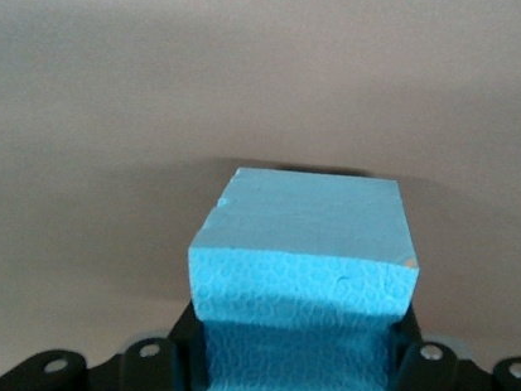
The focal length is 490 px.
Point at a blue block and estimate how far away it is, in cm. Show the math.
Location: (303, 265)
Edge pixels: (194, 302), (409, 302)
Size in pixels = 409 − 194 = 215 px
Physical size ≈ 5.6 cm
Distance = focal length × physical size / size in pixels = 490 × 5.6 / 215 = 12.8 cm
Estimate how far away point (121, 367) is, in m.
0.109
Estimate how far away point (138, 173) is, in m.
0.201
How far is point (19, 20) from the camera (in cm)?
18.3
